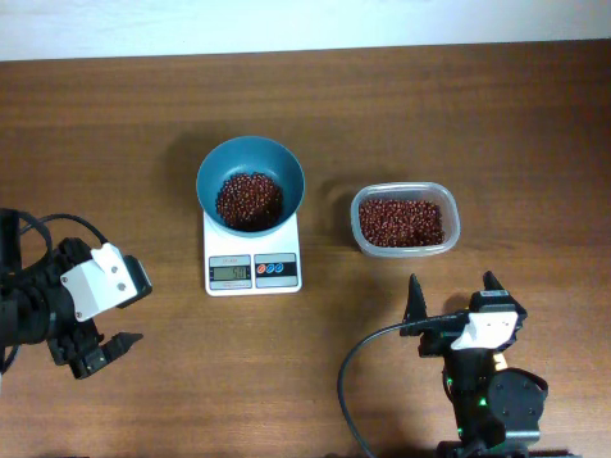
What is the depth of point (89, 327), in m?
0.58
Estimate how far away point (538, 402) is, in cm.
59.1
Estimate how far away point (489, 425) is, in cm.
61.5
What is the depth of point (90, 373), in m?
0.61
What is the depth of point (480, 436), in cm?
65.5
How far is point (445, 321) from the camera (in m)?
0.70
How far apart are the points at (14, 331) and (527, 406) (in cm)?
49.7
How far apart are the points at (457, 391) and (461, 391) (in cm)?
1.8
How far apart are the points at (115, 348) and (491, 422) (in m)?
0.40
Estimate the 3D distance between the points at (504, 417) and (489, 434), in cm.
4.2
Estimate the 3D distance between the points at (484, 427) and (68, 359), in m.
0.45
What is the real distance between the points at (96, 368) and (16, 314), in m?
0.14
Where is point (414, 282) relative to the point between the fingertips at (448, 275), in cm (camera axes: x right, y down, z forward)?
-5.1, 0.8, -1.9
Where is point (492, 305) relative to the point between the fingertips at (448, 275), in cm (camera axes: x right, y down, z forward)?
5.3, 3.9, -0.9
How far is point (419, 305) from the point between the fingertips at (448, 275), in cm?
8.1
